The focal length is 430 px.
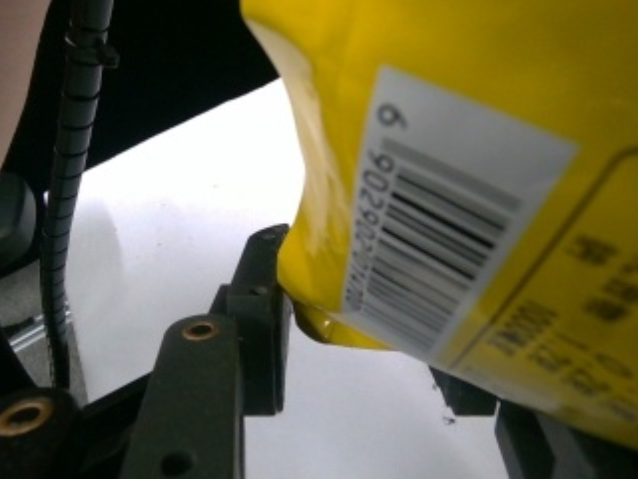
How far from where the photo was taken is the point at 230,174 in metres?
0.33

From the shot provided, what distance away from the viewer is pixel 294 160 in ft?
1.07

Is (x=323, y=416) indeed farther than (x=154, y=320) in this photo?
No

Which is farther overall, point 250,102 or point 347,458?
point 250,102

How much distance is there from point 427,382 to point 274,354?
138 millimetres

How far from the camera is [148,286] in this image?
0.906 feet

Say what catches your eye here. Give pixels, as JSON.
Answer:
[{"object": "bag", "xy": [511, 150]}]

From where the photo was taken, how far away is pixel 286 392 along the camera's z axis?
211mm

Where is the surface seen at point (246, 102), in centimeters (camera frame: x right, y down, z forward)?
(-6.7, -12.6, 39.9)

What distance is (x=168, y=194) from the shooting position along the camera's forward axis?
1.097ft

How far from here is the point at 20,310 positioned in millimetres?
1215

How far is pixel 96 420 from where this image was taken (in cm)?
6.5

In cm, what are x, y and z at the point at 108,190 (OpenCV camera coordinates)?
(-17.3, -4.0, 35.5)

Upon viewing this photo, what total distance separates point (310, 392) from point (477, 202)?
183 mm

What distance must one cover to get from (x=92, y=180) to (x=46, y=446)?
361 mm

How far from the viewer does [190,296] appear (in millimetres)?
264

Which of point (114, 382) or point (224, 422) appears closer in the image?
point (224, 422)

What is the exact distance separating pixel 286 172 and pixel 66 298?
17.3cm
